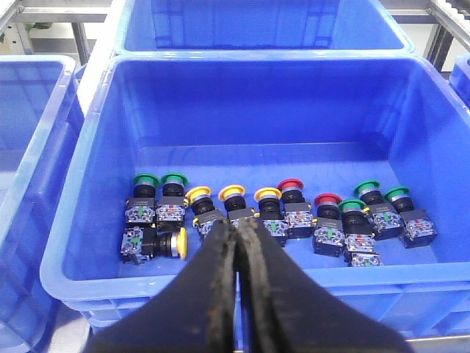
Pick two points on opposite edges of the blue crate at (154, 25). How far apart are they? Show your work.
Real size ≈ 42.5 cm
Edges: (119, 26), (397, 24)
Size in pixels = sqrt((397 - 119)^2 + (26 - 24)^2) = 278 px
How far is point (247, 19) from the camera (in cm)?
77.1
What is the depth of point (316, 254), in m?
0.46
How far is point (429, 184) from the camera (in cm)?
47.2
